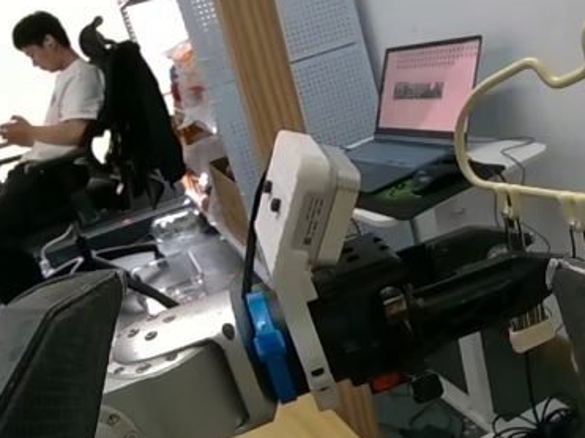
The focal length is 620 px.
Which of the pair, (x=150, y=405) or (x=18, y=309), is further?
(x=150, y=405)

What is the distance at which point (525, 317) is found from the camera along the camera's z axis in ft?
0.956

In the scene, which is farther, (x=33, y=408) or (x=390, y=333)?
(x=390, y=333)

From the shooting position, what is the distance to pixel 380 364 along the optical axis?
0.267 m

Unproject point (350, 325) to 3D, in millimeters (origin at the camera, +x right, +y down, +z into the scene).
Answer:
(25, 45, 259)

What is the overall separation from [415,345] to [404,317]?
1.5 cm

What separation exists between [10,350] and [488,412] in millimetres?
1329

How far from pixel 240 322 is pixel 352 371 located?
0.052m

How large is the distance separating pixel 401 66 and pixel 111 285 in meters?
1.425

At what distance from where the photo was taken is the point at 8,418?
0.064m

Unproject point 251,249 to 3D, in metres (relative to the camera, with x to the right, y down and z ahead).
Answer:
(-0.018, 0.014, 0.272)

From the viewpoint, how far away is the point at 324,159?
0.750 feet

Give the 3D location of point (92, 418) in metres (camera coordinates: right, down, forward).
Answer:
(-0.030, 0.030, 0.091)

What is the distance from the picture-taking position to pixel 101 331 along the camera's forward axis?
0.309 ft

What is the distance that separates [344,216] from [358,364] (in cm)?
6.9

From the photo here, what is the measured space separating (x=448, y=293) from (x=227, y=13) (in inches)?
12.39

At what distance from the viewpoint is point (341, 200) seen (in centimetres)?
23.5

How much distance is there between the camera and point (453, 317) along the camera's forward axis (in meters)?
0.268

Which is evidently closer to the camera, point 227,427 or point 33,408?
point 33,408

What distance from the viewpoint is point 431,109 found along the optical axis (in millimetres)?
1340

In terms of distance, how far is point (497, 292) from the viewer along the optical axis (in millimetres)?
269
